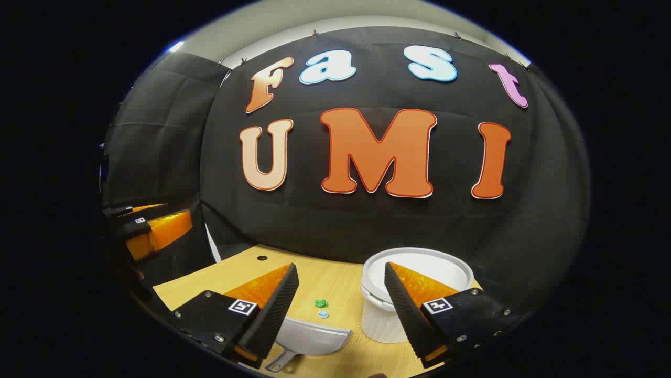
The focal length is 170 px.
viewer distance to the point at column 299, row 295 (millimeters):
410
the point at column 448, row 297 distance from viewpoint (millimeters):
64
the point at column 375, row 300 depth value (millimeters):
198
